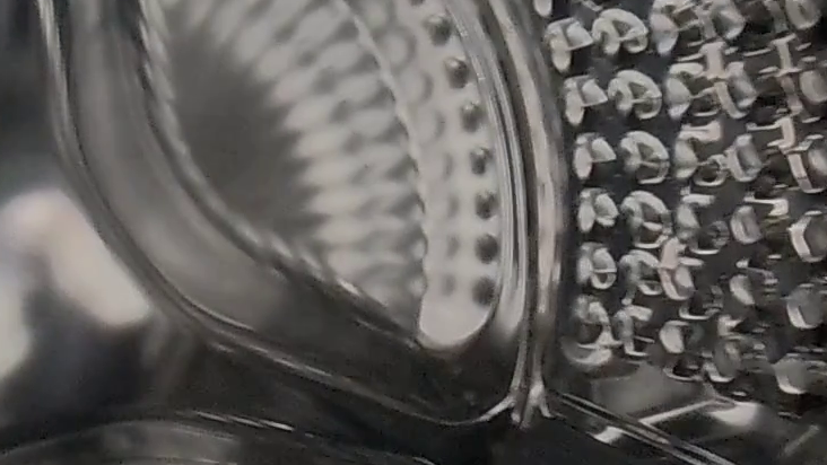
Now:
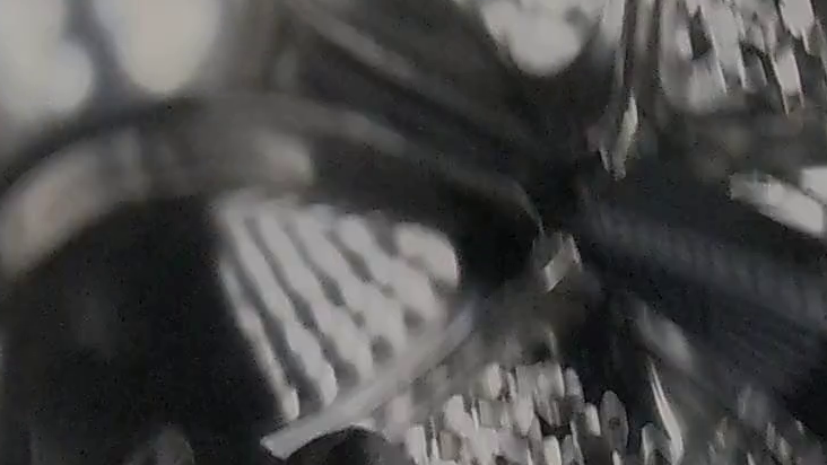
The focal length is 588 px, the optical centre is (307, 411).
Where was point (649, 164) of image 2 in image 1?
[551, 425]
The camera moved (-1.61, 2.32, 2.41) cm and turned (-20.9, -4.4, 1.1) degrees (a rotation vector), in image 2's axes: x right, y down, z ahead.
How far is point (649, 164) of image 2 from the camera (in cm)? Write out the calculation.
In image 1: (551, 425)
Lens distortion: too large to triangulate
Depth ≈ 24.5 cm
